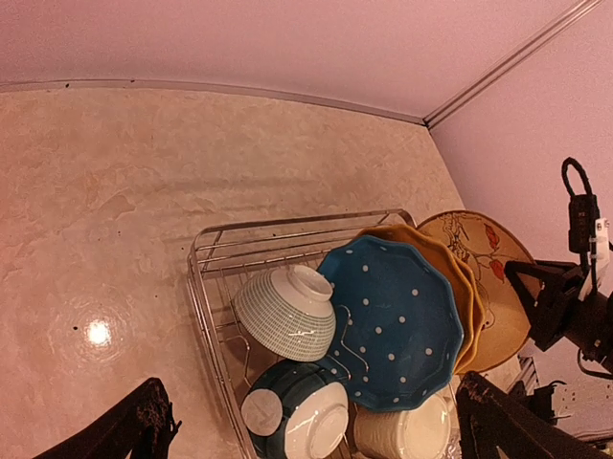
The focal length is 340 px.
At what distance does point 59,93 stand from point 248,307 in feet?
1.270

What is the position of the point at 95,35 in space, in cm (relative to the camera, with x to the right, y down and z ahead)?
(-28.7, -26.3, 34.1)

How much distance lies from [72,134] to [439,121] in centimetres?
89.4

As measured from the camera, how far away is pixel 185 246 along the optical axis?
38.1cm

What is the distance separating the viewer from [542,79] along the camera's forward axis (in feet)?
2.101

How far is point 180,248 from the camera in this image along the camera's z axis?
377mm

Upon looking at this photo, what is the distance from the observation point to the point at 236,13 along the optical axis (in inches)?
16.01

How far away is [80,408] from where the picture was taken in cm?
24.7

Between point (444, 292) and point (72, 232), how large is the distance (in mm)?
391

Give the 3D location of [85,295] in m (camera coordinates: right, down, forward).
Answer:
(-0.231, 0.067, 0.296)

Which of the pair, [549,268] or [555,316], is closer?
[555,316]

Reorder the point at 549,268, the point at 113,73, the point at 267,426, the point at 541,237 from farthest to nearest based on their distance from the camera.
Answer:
the point at 541,237, the point at 113,73, the point at 549,268, the point at 267,426

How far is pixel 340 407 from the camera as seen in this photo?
0.273 m

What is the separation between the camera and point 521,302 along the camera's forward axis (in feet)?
0.998

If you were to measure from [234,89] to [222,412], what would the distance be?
1.600 feet

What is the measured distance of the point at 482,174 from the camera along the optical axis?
824mm

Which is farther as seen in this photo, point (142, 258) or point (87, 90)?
point (87, 90)

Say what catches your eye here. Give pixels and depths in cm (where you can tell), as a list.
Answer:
- tan floral plate [484, 268]: 35.3 cm
- ribbed bowl [285, 311]: 29.4 cm
- yellow plate [458, 273]: 30.8 cm
- blue dotted plate [397, 325]: 33.5 cm
- wire rack [203, 287]
- dark bowl [297, 416]: 24.8 cm
